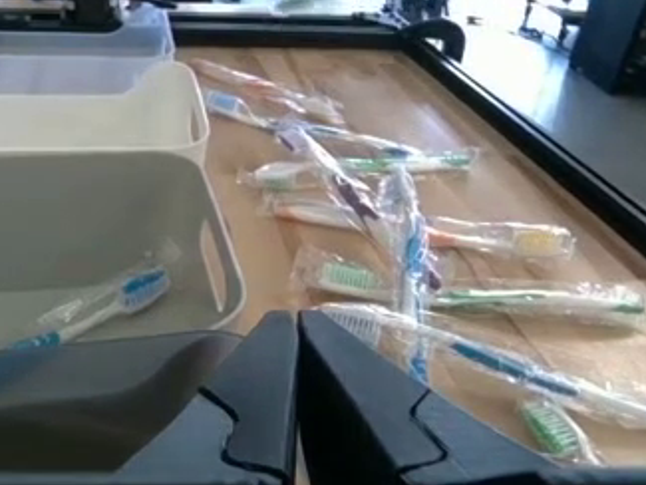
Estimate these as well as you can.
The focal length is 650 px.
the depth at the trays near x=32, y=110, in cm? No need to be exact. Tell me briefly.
The distance from the camera to the trays near x=32, y=110 is 42 cm.
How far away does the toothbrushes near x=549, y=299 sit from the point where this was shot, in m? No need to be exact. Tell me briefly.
The camera sees the toothbrushes near x=549, y=299 at a depth of 0.39 m.
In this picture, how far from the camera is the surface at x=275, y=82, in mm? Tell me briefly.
The z-distance from the camera to the surface at x=275, y=82 is 650 mm.
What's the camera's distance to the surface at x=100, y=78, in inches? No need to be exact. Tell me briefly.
Measured from the camera, the surface at x=100, y=78 is 17 in away.
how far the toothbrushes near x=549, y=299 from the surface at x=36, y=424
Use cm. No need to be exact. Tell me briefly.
The real-world distance between the toothbrushes near x=549, y=299 and the surface at x=36, y=424 is approximately 29 cm.
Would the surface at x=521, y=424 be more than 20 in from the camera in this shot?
no
